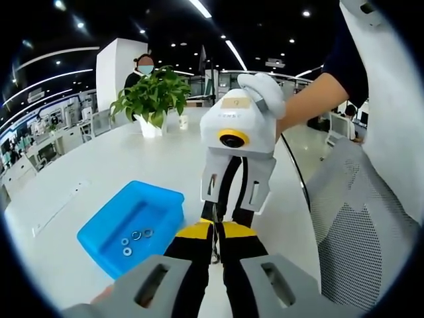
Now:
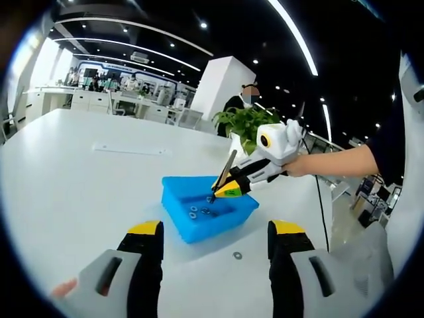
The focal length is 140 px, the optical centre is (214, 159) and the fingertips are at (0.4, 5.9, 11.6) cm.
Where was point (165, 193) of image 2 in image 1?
[89, 248]
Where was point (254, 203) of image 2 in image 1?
[179, 196]
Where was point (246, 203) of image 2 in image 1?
[172, 200]
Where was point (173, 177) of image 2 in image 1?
[89, 221]
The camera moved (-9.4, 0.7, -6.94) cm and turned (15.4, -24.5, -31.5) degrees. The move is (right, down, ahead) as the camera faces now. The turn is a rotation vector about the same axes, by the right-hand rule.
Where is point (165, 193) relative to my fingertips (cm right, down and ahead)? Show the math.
Match in image 1: (89, 248)
Lens distortion: too large to triangulate
Depth by eye ≈ 22.5 cm
Right of the camera ≈ -8.4 cm
Down from the camera ≈ 5.8 cm
Offset = (right, down, depth) - fingertips = (-8.4, 5.8, 22.5) - (0.4, 5.9, 11.6) = (-8.8, -0.1, 10.9) cm
Between the fingers? no
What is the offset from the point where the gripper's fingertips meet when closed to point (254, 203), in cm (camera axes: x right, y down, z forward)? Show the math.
Match in image 1: (179, 196)
Lens distortion: too large to triangulate
Depth by eye ≈ 28.0 cm
Right of the camera ≈ 8.5 cm
Down from the camera ≈ 9.3 cm
Offset = (right, down, depth) - fingertips = (8.5, 9.3, 28.0) - (0.4, 5.9, 11.6) = (8.1, 3.4, 16.4) cm
Between the fingers? no
